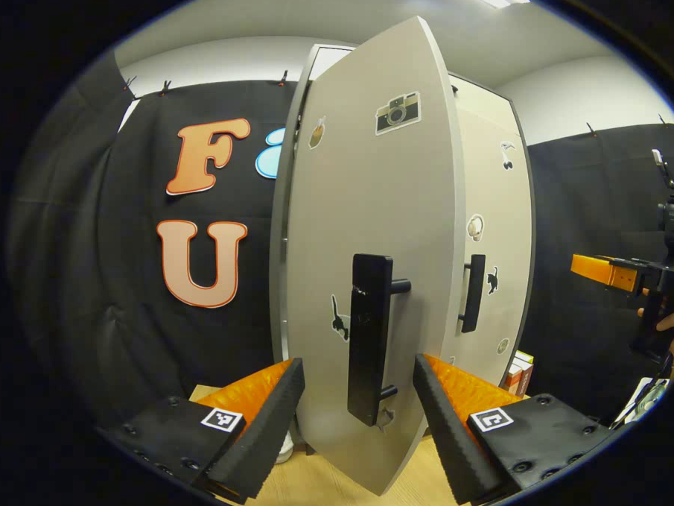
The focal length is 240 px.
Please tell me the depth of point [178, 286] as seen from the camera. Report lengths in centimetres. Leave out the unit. 78.9
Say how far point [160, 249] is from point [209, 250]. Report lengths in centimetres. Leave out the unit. 22.9
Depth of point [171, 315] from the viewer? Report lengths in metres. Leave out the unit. 0.786
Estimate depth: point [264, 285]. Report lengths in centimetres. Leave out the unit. 85.5
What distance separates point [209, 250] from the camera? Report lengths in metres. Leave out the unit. 0.803
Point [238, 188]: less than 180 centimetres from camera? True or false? True.
